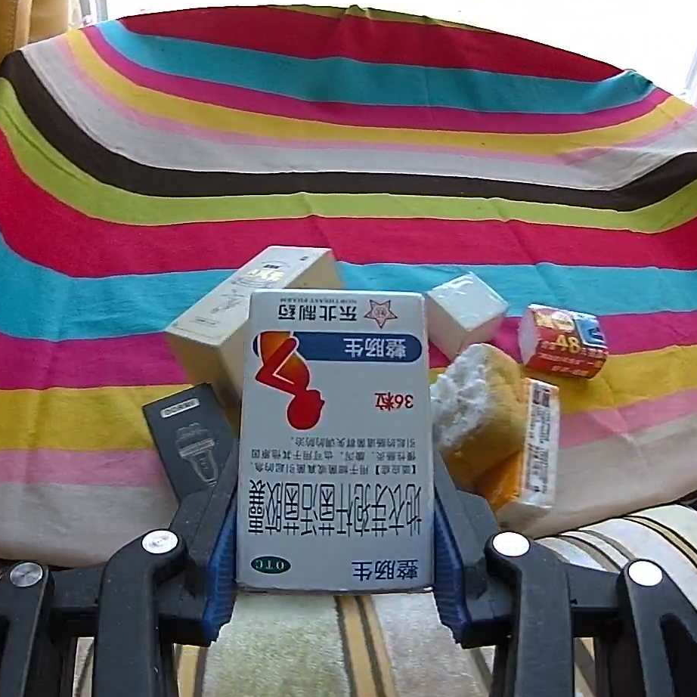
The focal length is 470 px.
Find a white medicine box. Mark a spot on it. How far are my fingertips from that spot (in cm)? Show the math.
Where the fingertips would meet: pixel (331, 453), depth ≈ 13.1 cm
White medicine box: pixel (335, 438), depth ≈ 9.3 cm
Ahead = object depth - fingertip depth = 9.3 - 13.1 = -3.8 cm
Right of the fingertips ≈ 0.1 cm
Down from the fingertips ≈ -1.3 cm
Straight-line distance = √(ahead² + right² + down²) = √((-3.8)² + 0.1² + (-1.3)²) = 4.0 cm
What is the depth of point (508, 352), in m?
0.307
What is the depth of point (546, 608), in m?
0.058
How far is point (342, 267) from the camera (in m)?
0.353
